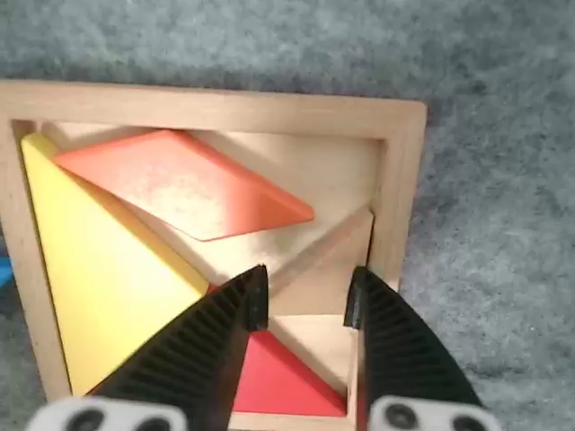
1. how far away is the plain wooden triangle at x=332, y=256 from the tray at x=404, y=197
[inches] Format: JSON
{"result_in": 1.1}
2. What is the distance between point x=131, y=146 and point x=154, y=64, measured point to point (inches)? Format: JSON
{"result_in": 0.9}
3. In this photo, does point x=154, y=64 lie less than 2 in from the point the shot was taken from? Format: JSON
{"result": false}
